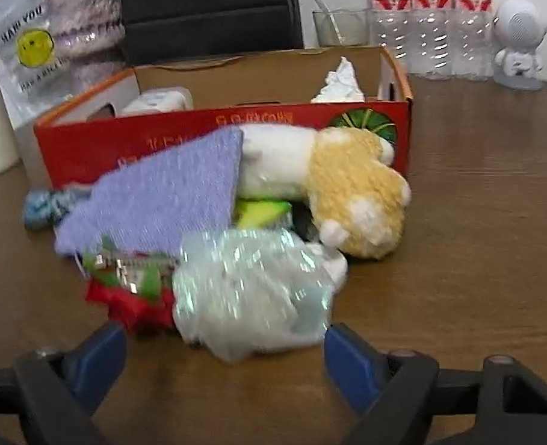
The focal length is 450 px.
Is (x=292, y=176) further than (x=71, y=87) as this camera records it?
No

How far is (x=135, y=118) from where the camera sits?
34.5 centimetres

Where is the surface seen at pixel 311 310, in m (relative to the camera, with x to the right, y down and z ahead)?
(0.018, 0.040, 0.202)

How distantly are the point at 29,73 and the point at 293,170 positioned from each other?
67.6 centimetres

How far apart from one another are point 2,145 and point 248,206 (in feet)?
1.255

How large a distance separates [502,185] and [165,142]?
0.919 ft

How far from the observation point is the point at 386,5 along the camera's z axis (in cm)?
58.0

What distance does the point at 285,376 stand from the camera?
20.3 centimetres

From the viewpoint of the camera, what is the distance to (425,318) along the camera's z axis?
22.5cm

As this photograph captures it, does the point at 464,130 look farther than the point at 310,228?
Yes

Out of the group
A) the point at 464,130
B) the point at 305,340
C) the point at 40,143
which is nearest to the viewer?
the point at 305,340

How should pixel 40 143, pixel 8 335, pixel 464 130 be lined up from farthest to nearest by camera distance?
1. pixel 464 130
2. pixel 40 143
3. pixel 8 335

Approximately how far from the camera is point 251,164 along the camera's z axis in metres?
0.284

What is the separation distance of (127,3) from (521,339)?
64.5 centimetres

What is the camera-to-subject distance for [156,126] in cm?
34.5

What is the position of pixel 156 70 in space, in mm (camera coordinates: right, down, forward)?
(-150, -201, 550)

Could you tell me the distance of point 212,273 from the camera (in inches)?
7.99

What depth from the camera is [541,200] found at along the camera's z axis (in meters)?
0.311

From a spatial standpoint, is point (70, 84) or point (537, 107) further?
point (70, 84)

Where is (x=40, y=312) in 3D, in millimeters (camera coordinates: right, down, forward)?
(-148, 58, 255)

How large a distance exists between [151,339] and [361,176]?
5.81 inches

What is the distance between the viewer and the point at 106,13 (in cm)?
61.5

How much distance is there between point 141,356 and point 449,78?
0.607 metres
